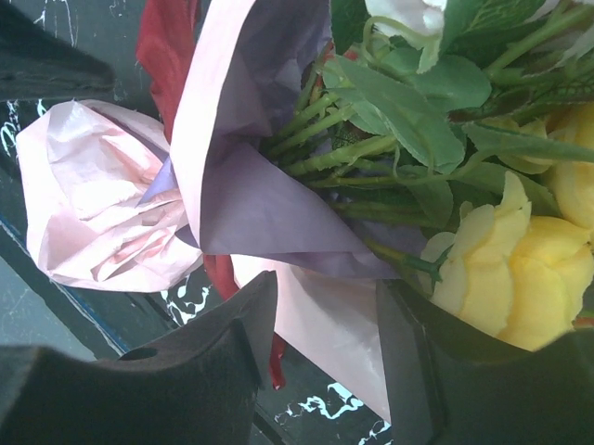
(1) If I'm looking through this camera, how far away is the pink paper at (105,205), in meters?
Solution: Its depth is about 0.216 m.
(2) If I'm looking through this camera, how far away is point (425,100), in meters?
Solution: Its depth is about 0.093 m.
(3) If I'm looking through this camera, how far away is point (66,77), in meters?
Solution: Its depth is about 0.172 m.
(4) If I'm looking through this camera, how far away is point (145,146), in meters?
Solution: Its depth is about 0.212 m.
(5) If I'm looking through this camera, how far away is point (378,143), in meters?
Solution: Its depth is about 0.118 m.
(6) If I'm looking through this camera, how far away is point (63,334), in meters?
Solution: Its depth is about 0.455 m.
